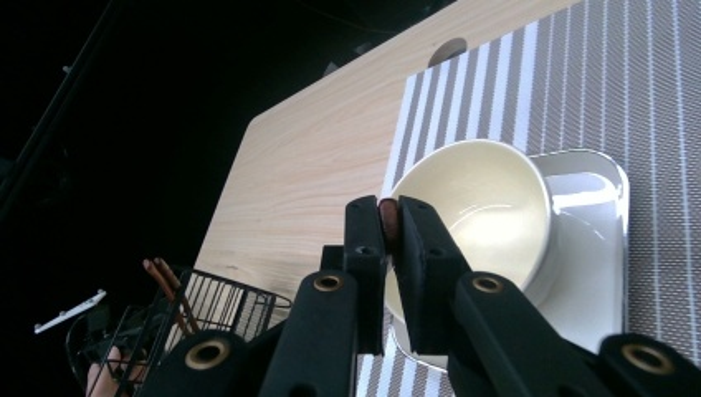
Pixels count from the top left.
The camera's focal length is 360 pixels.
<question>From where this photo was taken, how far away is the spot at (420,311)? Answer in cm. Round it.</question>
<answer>8 centimetres</answer>
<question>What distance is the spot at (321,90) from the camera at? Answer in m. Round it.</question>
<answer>0.60 metres</answer>
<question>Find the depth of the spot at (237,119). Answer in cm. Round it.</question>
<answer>139 centimetres</answer>
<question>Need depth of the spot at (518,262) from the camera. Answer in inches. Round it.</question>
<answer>9 inches</answer>
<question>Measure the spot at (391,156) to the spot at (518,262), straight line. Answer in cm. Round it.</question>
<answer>19 centimetres</answer>
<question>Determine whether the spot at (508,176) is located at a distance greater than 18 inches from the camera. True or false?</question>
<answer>False</answer>
